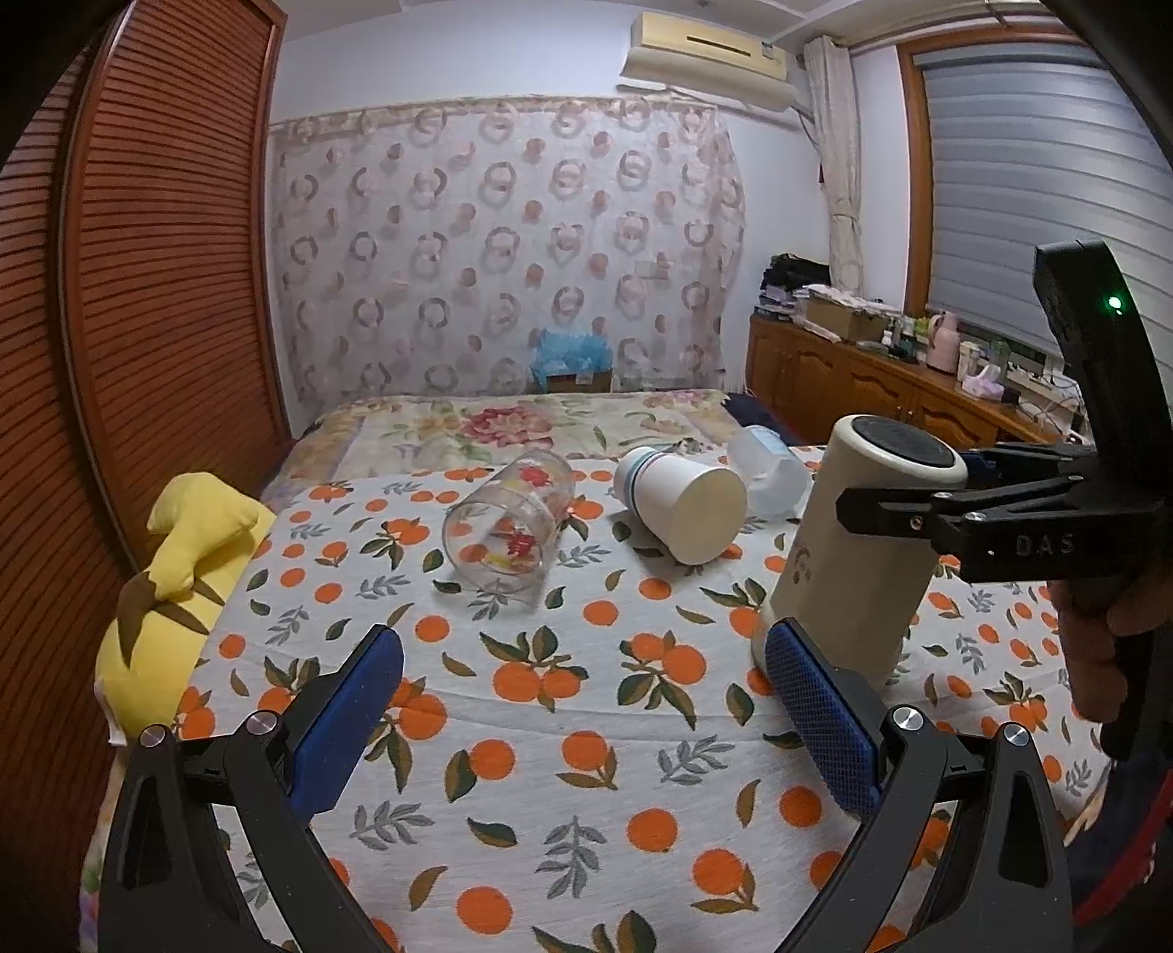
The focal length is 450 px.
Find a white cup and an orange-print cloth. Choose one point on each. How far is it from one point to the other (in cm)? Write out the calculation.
White cup: pixel (690, 501), depth ≈ 27.9 cm
Orange-print cloth: pixel (584, 762), depth ≈ 17.8 cm
Difference across the image ≈ 13.4 cm
Depth difference = 27.9 − 17.8 = 10.1 cm
Straight-line distance = √(difference across the image² + depth difference²) = √(13.4² + 10.1²) = 16.8 cm
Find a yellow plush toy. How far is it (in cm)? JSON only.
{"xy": [210, 557], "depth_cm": 41.0}
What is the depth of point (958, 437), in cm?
106.1
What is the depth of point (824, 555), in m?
0.178
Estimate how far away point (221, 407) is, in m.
0.781
